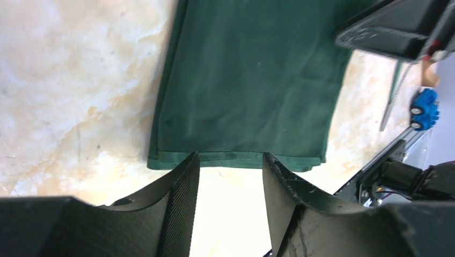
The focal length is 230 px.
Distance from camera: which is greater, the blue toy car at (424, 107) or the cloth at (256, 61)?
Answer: The blue toy car, I'd say.
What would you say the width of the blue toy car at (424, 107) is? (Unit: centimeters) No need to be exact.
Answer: I'd estimate 6 cm.
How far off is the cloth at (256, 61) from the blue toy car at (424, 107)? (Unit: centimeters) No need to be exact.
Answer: That's roughly 48 cm.
